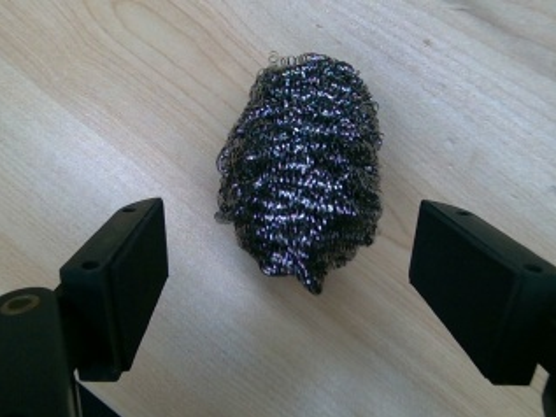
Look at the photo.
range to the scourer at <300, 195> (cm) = 10.2
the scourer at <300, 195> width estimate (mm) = 48
